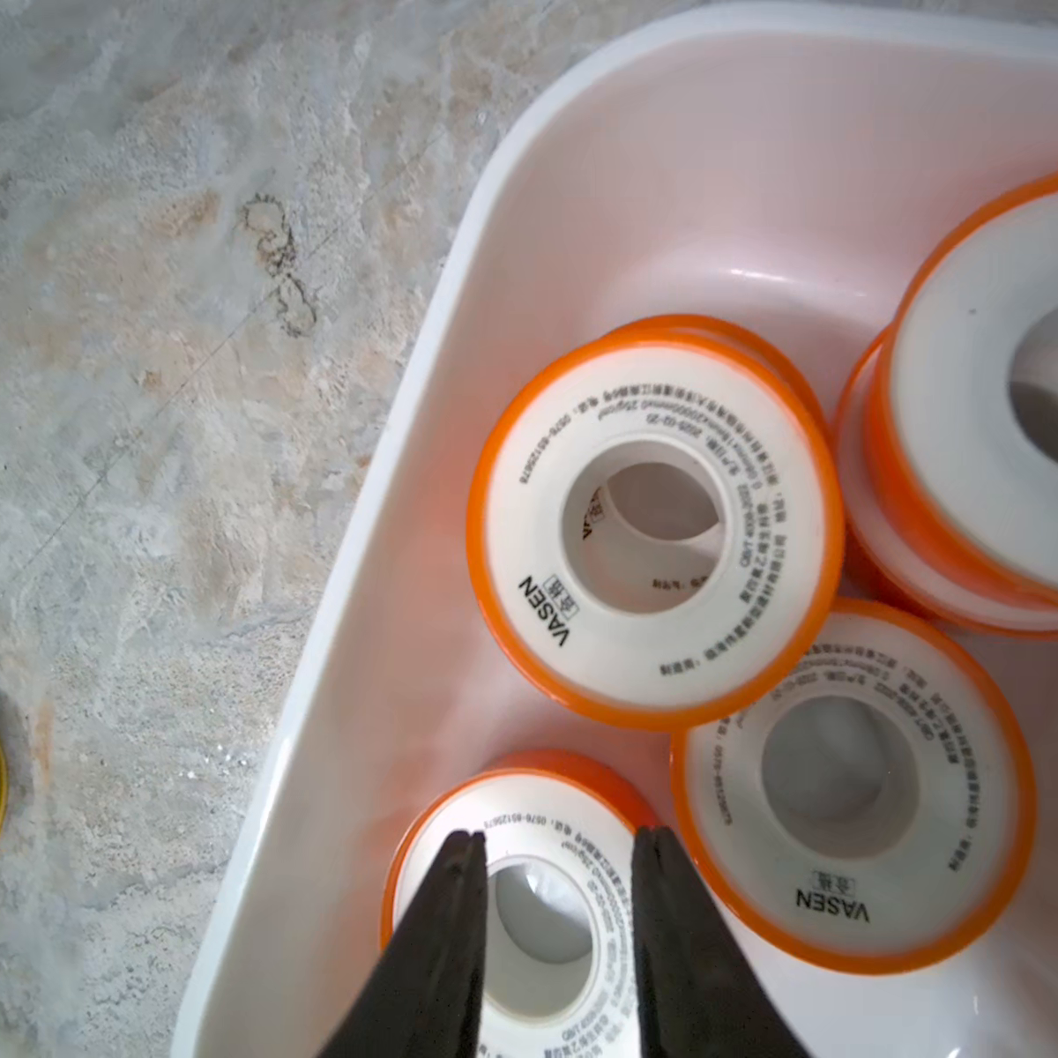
Does nudging the orange-rimmed sealing tape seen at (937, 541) toward the left edge of the picture mean closing in on the orange-rimmed white-faced spool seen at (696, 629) sideways?
yes
When the wrist drifts left in the image from above the orange-rimmed white-faced spool, is it going away from or toward the orange-rimmed sealing tape?
away from
